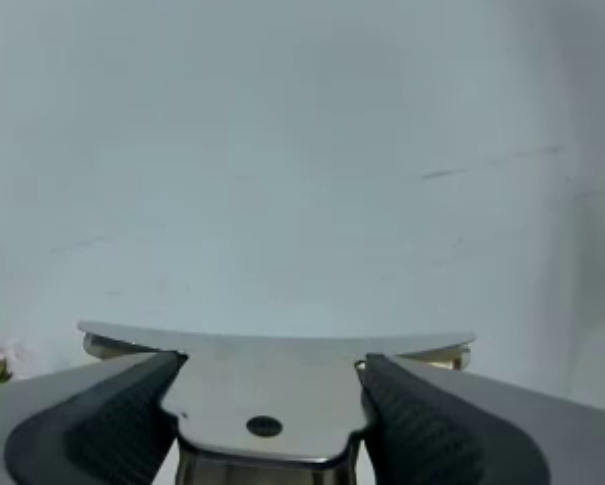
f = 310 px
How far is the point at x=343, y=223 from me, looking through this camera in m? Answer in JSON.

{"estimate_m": 0.56}

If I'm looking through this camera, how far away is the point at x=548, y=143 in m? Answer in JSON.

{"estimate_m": 0.52}

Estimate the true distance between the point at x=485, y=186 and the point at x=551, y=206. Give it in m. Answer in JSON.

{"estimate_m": 0.16}

